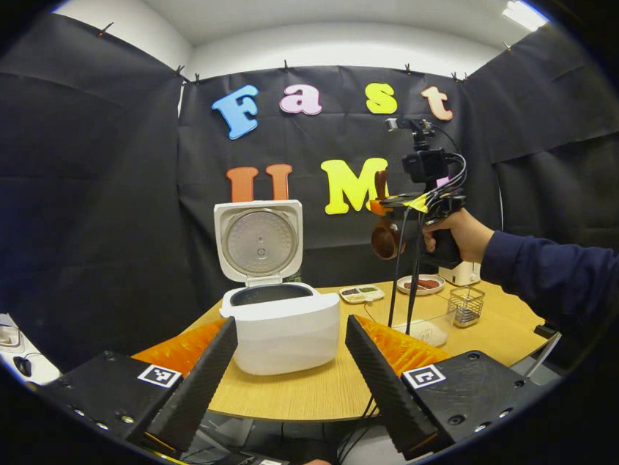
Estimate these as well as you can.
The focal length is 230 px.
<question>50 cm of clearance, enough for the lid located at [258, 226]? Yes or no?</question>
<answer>Yes</answer>
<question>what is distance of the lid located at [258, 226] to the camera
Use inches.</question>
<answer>~22 in</answer>
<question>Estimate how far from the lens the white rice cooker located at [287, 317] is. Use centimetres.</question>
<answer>~33 cm</answer>
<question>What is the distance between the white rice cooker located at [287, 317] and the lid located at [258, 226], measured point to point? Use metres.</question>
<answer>~0.29 m</answer>
